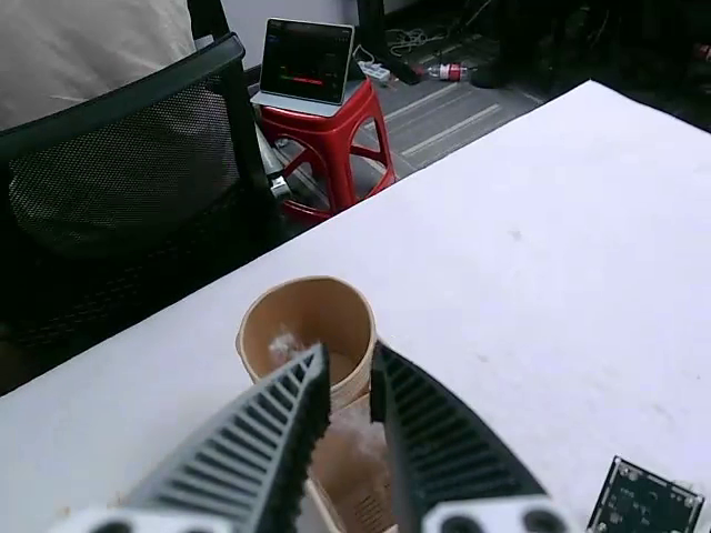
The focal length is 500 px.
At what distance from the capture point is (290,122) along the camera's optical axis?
1262 millimetres

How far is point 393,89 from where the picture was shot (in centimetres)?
203.8

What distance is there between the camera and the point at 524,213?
547 millimetres

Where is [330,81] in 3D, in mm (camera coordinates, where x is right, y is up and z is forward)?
(-38, 445, 1245)

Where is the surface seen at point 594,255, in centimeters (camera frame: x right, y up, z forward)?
(24.6, 0.6, 50.2)

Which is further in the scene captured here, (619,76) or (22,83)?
(619,76)

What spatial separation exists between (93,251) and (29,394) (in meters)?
0.236

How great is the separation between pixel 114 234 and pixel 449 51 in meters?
1.898

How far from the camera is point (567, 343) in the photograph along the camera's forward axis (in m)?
0.446

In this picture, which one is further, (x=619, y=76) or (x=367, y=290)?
(x=619, y=76)

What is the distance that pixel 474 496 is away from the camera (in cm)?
8.7

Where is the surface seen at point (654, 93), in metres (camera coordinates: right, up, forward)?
(1.079, 0.589, 1.769)

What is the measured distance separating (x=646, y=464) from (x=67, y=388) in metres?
0.498

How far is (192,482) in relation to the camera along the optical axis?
0.298 ft

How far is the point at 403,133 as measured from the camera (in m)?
1.867

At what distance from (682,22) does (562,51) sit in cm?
47.3

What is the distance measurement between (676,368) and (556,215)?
187 mm

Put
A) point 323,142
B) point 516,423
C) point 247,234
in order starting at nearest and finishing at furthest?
point 516,423
point 247,234
point 323,142

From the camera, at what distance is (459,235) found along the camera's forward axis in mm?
537

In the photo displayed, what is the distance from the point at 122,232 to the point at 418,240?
39.4 cm

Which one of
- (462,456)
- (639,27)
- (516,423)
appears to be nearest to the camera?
(462,456)

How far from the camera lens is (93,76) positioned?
0.575m

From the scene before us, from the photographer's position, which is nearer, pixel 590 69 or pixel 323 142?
pixel 323 142
